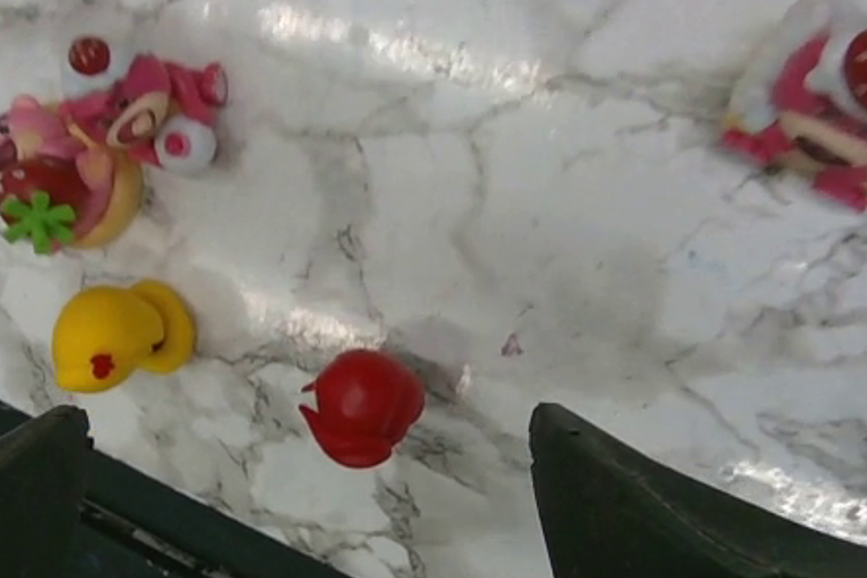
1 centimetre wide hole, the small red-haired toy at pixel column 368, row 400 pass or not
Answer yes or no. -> no
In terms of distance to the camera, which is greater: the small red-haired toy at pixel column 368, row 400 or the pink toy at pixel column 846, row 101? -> small red-haired toy
